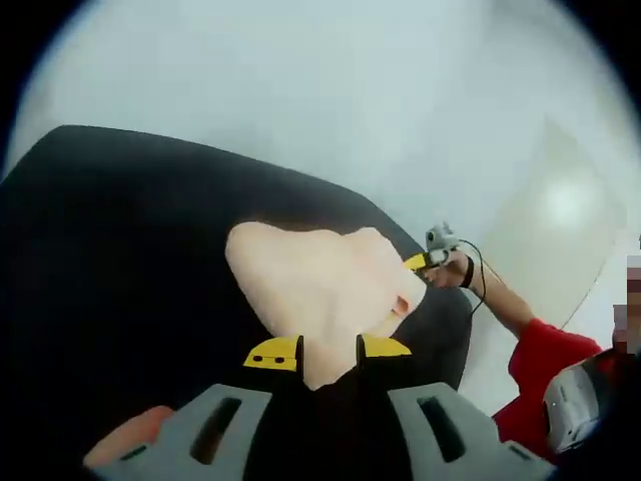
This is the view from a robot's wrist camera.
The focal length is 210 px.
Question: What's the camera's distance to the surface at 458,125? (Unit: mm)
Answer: 688 millimetres.

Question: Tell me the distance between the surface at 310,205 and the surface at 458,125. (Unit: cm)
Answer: 78 centimetres.

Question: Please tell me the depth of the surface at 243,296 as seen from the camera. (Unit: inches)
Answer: 7 inches.

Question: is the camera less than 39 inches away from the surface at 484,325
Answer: Yes.

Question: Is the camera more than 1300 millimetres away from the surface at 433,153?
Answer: No.

